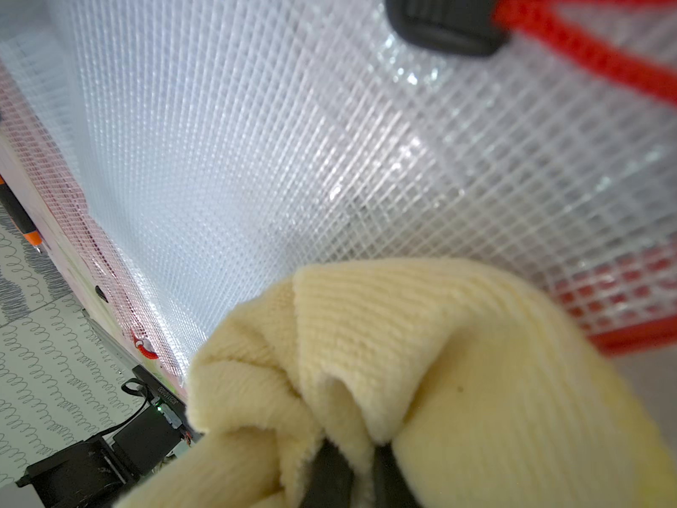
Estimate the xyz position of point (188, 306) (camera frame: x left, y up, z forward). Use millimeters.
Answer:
(88, -29, 175)

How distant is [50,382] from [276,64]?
78.0 cm

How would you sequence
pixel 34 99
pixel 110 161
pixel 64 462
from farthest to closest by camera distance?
1. pixel 64 462
2. pixel 34 99
3. pixel 110 161

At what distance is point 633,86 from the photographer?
37mm

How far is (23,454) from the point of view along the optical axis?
526 mm

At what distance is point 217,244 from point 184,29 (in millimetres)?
68

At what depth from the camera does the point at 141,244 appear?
0.566 feet

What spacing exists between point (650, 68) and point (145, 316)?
30.5 cm

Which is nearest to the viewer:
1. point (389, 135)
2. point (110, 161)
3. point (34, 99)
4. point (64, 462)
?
point (389, 135)

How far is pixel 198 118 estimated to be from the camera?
9.1 centimetres

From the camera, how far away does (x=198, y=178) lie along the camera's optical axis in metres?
0.11

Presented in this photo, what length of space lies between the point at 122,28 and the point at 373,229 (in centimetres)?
9.9

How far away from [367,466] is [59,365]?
76.2 centimetres

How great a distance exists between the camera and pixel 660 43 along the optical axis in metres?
0.03

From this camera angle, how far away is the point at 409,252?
68mm

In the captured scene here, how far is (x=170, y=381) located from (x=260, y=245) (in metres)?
0.33

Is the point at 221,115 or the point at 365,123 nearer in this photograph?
the point at 365,123

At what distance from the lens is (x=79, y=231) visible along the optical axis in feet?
0.83

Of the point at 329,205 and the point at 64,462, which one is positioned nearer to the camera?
the point at 329,205

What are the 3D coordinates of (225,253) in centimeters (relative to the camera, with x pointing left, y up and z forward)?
(4.6, 0.0, 12.0)

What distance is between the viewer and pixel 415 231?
0.213 feet

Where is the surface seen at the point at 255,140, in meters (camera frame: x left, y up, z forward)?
(0.023, 0.030, 0.081)

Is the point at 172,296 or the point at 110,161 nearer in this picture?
the point at 110,161
